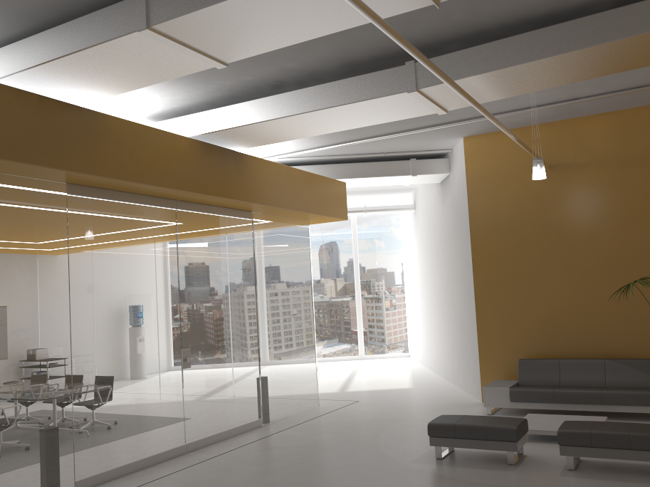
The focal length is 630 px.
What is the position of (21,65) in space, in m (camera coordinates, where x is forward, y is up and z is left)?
(5.79, 1.63, 2.78)

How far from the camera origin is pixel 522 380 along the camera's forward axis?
9728mm

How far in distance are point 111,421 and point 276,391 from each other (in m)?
3.34

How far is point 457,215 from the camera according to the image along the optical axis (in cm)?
1160

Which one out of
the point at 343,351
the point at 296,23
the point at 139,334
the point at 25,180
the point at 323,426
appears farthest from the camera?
the point at 343,351

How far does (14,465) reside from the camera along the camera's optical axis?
19.7 feet

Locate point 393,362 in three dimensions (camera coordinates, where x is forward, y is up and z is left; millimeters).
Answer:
(17467, -3289, -1896)

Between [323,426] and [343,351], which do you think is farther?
[343,351]

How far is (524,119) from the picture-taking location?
993 cm

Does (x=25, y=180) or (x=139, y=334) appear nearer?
(x=25, y=180)

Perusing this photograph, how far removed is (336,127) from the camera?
26.2 feet

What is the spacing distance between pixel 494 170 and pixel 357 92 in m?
4.40

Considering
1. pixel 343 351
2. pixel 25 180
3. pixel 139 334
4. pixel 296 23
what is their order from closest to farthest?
pixel 296 23, pixel 25 180, pixel 139 334, pixel 343 351

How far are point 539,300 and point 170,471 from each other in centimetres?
622

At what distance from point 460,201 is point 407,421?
13.5 ft

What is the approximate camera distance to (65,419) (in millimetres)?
6534

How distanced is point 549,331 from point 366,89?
5.39m

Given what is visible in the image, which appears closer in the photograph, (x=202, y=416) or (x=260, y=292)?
(x=202, y=416)

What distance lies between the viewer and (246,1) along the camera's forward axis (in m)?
4.68

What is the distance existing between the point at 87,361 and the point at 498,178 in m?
7.02

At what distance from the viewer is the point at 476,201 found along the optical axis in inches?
422

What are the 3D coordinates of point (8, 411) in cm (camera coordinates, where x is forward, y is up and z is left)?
(600, -160, 302)

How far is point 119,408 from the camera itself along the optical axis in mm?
7195
